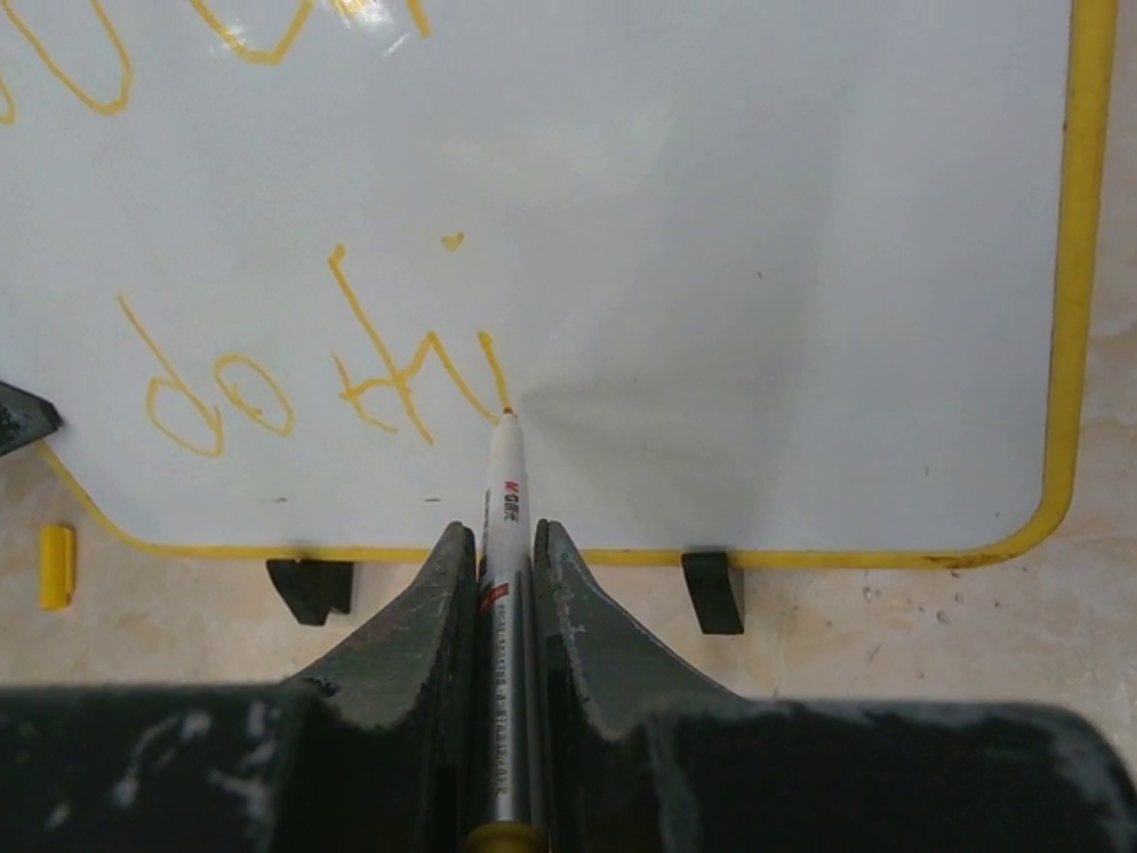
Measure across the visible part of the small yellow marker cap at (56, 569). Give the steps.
Real span ≈ 4.0 cm
Opposite edges: (56, 525), (56, 608)
Span in pixels = 608 - 525 = 83 px
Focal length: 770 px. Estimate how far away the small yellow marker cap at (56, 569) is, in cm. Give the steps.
Depth = focal length × real span / span in pixels = 770 × 4.0 / 83 = 37.1 cm
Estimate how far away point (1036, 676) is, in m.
0.21
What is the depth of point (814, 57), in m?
0.14
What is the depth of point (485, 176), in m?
0.17
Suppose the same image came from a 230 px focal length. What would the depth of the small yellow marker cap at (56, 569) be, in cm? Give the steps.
Depth = focal length × real span / span in pixels = 230 × 4.0 / 83 = 11.1 cm
